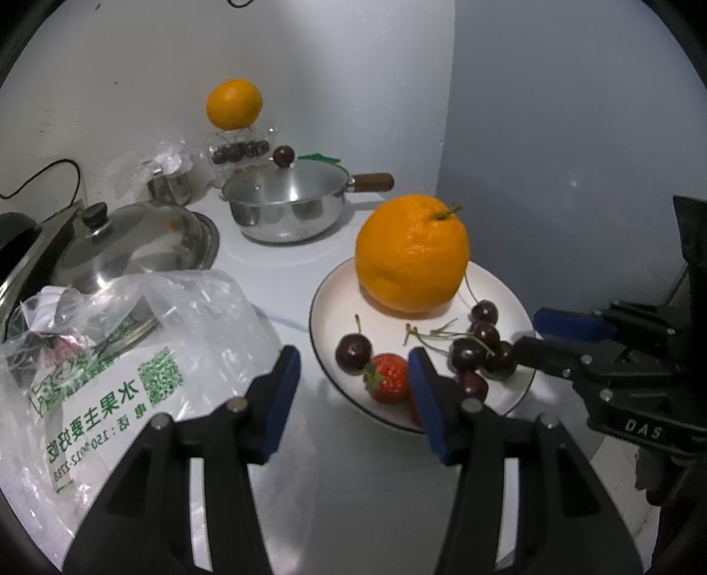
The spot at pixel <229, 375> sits fourteen centimetres from the camera.
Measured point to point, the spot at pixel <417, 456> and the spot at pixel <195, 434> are fourteen centimetres apart.
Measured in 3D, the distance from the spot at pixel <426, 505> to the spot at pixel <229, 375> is fifteen centimetres.
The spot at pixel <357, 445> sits sixteen centimetres from the camera.
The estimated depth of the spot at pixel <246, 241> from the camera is thirty-three centimetres.
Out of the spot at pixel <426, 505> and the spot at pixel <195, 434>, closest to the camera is the spot at pixel <195, 434>.
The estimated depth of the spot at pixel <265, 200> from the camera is thirty-three centimetres.
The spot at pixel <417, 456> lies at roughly fifteen centimetres from the camera.
